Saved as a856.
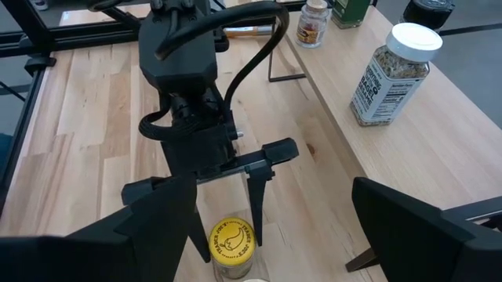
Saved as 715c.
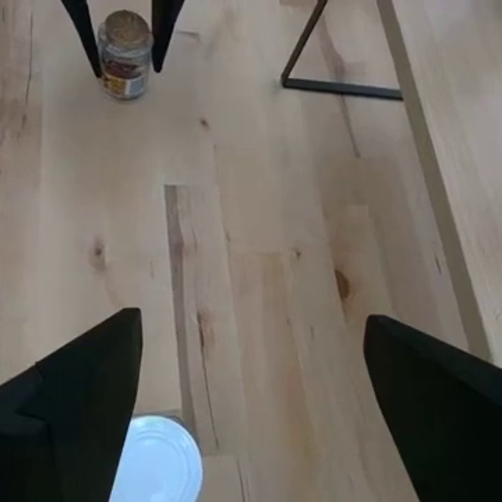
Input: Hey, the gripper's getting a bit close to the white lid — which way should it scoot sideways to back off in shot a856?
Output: left
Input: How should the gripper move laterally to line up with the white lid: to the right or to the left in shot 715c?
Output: left
